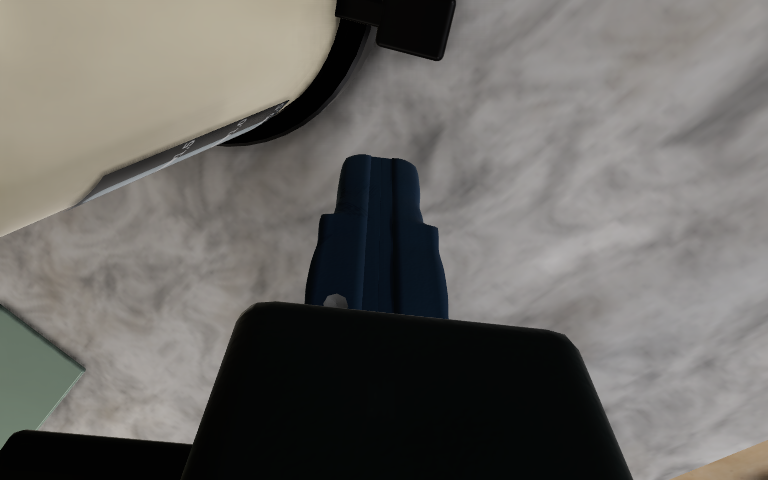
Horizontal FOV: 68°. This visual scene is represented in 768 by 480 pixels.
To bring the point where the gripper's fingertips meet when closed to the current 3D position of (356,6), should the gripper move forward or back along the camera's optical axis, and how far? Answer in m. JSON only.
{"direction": "forward", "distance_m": 0.065}

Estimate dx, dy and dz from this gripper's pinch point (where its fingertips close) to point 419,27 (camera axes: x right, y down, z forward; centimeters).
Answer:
(1.6, -7.0, 6.3)

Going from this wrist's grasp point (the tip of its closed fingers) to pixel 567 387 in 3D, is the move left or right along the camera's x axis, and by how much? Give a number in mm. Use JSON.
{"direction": "right", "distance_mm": 17}

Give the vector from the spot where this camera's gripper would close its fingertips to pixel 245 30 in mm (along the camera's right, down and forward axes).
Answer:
(-42, -49, 9)

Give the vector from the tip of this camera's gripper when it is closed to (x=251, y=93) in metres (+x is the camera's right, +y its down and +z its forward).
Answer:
(-0.046, -0.036, 0.036)

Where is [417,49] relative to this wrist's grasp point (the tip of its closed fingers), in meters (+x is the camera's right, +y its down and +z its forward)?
(0.016, -0.062, 0.067)

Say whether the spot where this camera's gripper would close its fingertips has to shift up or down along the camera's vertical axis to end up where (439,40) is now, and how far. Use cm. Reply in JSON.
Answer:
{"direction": "up", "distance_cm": 6.5}

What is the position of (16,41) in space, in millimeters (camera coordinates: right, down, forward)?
(-70, -38, 107)

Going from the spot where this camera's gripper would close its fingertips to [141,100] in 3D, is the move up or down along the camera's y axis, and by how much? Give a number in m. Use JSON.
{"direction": "up", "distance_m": 0.019}

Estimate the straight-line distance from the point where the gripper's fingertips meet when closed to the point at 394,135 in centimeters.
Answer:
13.7

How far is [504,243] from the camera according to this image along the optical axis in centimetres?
31.5

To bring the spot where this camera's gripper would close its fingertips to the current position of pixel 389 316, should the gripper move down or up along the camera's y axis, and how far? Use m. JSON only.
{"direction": "down", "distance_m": 0.024}

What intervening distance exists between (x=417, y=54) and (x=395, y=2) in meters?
0.022

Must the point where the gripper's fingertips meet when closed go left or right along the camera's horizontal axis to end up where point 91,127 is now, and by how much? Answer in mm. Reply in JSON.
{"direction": "left", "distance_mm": 67}

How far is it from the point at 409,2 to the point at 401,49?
0.73 inches

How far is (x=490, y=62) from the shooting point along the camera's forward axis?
27.0cm

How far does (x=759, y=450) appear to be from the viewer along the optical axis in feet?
4.831

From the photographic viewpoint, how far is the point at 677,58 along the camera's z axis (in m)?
0.250

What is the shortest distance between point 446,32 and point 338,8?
4.6cm

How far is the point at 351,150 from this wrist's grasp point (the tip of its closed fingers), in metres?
0.146
